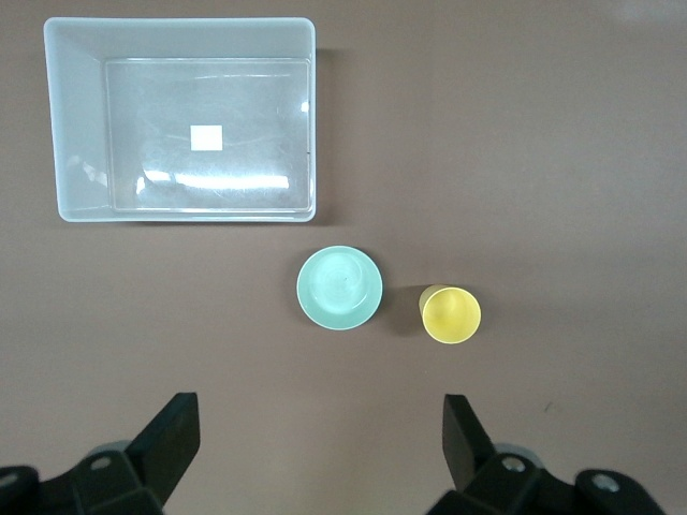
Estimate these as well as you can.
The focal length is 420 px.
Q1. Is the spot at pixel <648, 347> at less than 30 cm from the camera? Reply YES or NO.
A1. NO

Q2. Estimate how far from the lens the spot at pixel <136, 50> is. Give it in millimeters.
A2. Around 567 mm

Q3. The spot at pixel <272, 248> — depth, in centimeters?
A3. Around 61.8 cm

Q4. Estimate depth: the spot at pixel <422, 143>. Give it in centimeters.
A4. Around 60.2 cm

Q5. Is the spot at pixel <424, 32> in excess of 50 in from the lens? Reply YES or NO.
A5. NO

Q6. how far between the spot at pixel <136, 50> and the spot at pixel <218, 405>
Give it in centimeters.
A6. Around 52.7 cm

